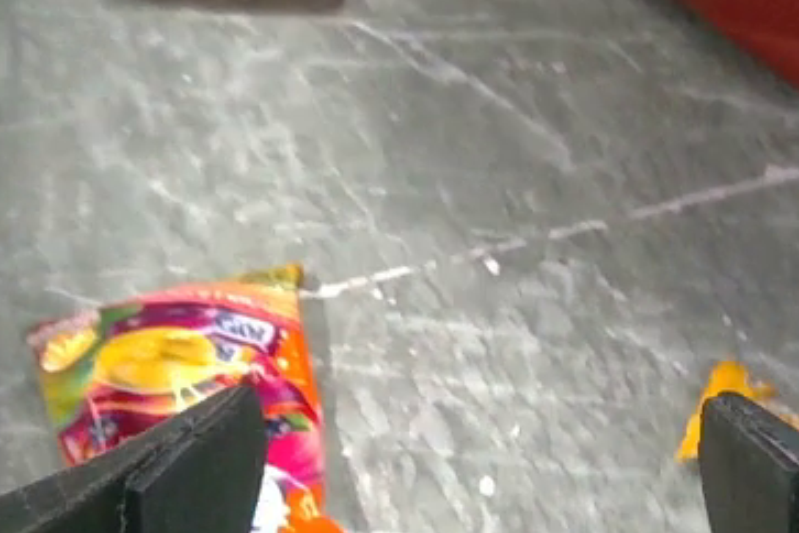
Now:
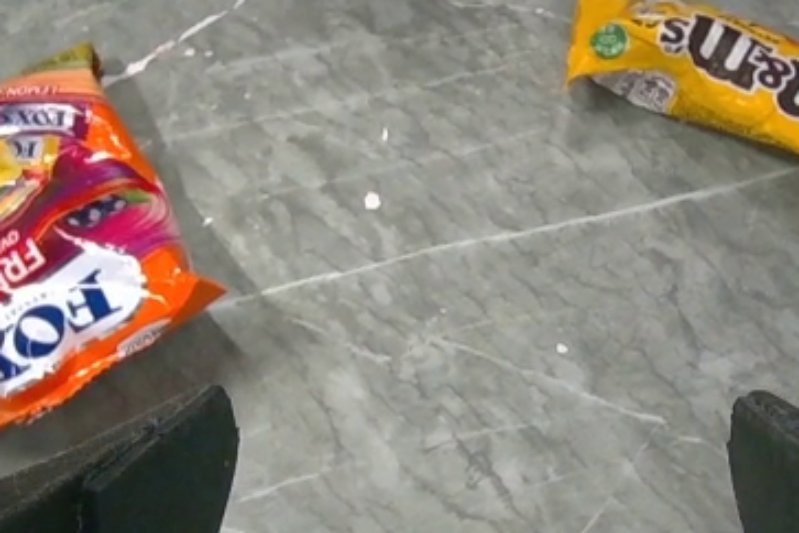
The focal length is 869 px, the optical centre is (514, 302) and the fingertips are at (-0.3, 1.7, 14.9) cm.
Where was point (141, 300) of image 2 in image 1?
[279, 528]
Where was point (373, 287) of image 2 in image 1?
out of view
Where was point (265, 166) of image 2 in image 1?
[408, 420]
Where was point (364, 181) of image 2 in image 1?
[485, 466]
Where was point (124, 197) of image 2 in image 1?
[290, 420]
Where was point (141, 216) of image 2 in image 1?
[299, 447]
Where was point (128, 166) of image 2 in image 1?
[300, 392]
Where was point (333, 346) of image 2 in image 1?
out of view
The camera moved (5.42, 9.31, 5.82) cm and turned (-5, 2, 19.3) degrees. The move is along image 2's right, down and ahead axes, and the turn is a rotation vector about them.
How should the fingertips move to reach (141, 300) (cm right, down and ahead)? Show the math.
In image 1: (279, 528)
Lens distortion: small
Corrected for the turn = (279, 528) rotated by (5, -2, -19.3) degrees = (327, 520)
Disparity in y = 520 - 300 = 220 px
Pixels from centre = 520 - 302 = 218 px
Depth = (focal length × move down - pixels from centre × move ahead) / disparity = (869 × 9.31 - 218 × 5.82) / 220 = (8090.39 - 1268.76) / 220 = 6821.63 / 220 = 31.0 cm
Right of the camera = (x - centre x) × depth / focal length = (141 - 514) × 31.0 / 869 = -13.3 cm
Down from the camera = (y - centre y) × depth / focal length = (300 - 302) × 31.0 / 869 = -0.1 cm
Offset = (right, down, depth) - fingertips = (-13.3, -0.1, 31.0) - (-0.3, 1.7, 14.9) = (-13.0, -1.8, 16.1) cm
If I closed now, would that point be between the fingertips? no
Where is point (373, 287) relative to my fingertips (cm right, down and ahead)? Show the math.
In image 1: out of view, so can't triangulate
Estimated depth ≈ 34.1 cm
Right of the camera = (x - centre x) × depth / focal length = (373 - 514) × 34.1 / 869 = -5.5 cm
Down from the camera = (y - centre y) × depth / focal length = (287 - 302) × 34.1 / 869 = -0.6 cm
Offset = (right, down, depth) - fingertips = (-5.5, -0.6, 34.1) - (-0.3, 1.7, 14.9) = (-5.2, -2.3, 19.2) cm
If I closed now, would that point be between the fingertips? no
